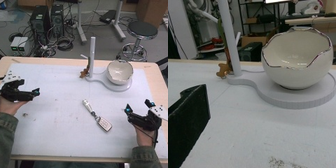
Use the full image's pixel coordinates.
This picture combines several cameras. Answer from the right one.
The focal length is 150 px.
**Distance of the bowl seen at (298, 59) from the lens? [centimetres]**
Depth: 33.0 cm.

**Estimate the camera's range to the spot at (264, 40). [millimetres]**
Estimated at 2534 mm.

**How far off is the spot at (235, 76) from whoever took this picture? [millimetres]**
Its depth is about 383 mm.

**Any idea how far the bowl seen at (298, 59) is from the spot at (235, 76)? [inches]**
It comes to 6.2 in.

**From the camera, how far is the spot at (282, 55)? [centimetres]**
Looks like 33.6 cm.

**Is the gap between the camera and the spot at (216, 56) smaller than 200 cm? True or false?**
false

